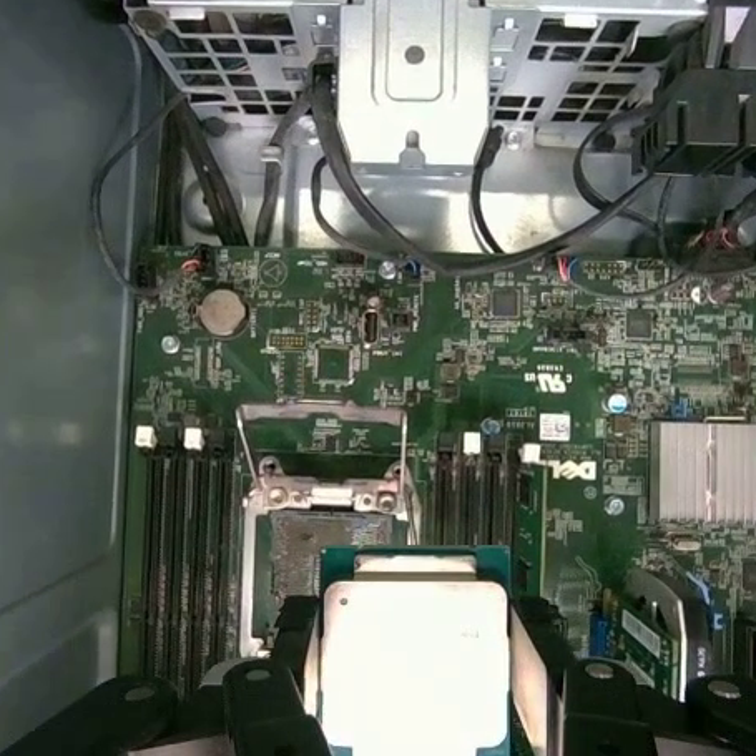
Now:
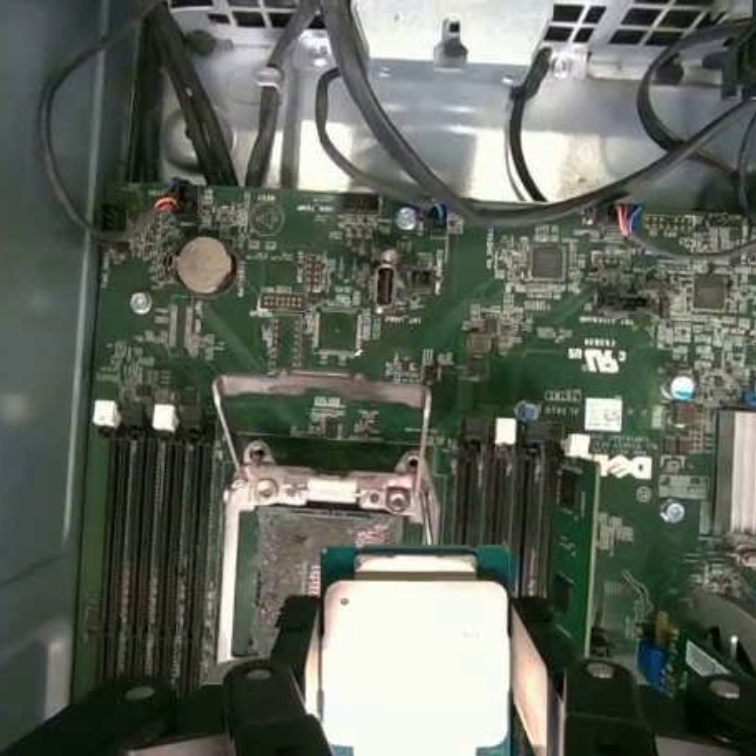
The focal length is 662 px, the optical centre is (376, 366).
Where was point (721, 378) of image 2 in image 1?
[651, 394]
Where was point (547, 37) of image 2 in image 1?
[498, 119]
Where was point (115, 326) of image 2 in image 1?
[149, 364]
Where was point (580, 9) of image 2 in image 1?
[523, 98]
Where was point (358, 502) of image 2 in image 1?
[353, 505]
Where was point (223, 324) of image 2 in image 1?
[239, 361]
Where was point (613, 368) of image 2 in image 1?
[562, 388]
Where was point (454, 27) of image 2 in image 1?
[414, 138]
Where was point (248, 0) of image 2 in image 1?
[254, 97]
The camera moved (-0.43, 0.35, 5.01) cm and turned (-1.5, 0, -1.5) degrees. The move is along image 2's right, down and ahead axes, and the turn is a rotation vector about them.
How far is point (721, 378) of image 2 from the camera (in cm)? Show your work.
Same point in image 1: (651, 394)
Lens distortion: small
Corrected for the turn = (651, 394) rotated by (1.5, 0, 1.5) degrees = (650, 384)
Parallax in x = 650 − 721 = -71 px
Pixels from centre = 650 − 376 = 274 px
Depth = (focal length × move right − pixels from centre × move ahead) ÷ parallax = (662 × (-0.43) − 274 × 5.01) ÷ (-71) = (-284.66 − 1372.74) ÷ (-71) = -1657.4 ÷ (-71) = 23.3 cm
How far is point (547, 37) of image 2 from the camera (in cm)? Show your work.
Same point in image 1: (498, 119)
Lens distortion: small
Corrected for the turn = (498, 119) rotated by (1.5, 0, 1.5) degrees = (506, 102)
Parallax in y = 102 − 37 = 65 px
Pixels from centre = 102 − 366 = -264 px
Depth = (focal length × move down − pixels from centre × move ahead) ÷ parallax = (662 × 0.35 − (-264) × 5.01) ÷ 65 = (231.7 − (-1322.64)) ÷ 65 = 1554.34 ÷ 65 = 23.9 cm
